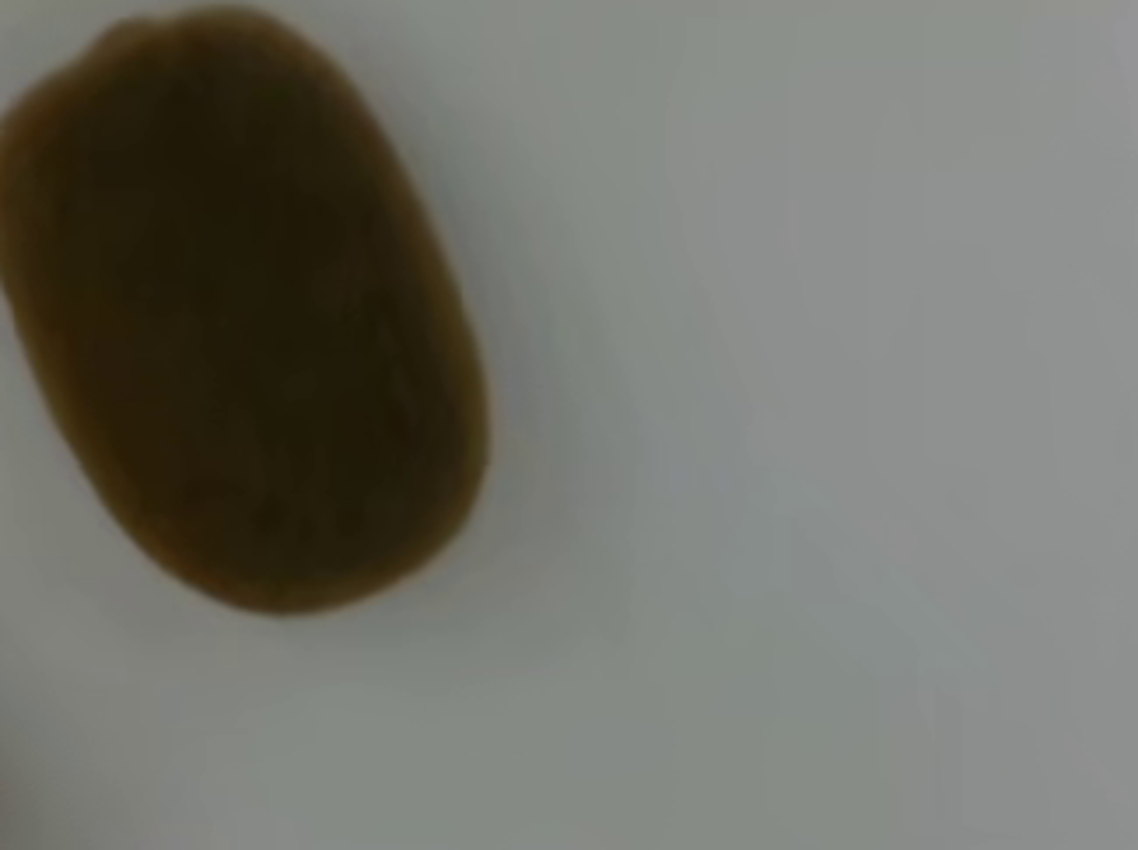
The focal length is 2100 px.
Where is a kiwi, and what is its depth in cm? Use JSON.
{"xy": [236, 299], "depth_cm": 26.0}
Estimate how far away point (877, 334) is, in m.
0.325
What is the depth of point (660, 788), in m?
0.325
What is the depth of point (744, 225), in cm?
31.7
